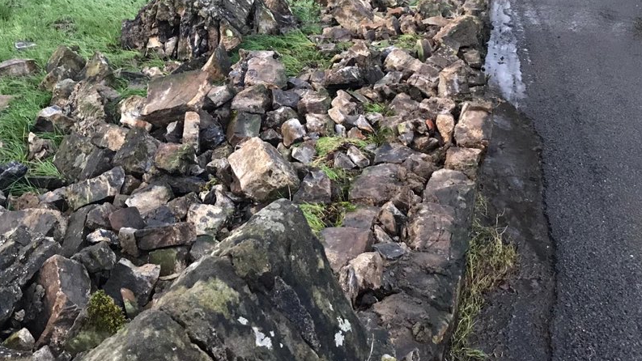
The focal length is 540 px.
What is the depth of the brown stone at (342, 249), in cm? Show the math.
Endpoints: (320, 240), (372, 240)
Physical size ≈ 30.7 cm
Size in the image = 372 − 320 = 52 px
Distance from the camera = focal length × physical size ÷ size in the image = 540 × 30.7 ÷ 52 = 318.8 cm
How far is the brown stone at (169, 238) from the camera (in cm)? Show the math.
Endpoints: (136, 242), (196, 232)
Physical size ≈ 35.6 cm
Size in the image = √((196 − 136)² + (242 − 232)²) = 61 px
Distance from the camera = focal length × physical size ÷ size in the image = 540 × 35.6 ÷ 61 = 315.1 cm
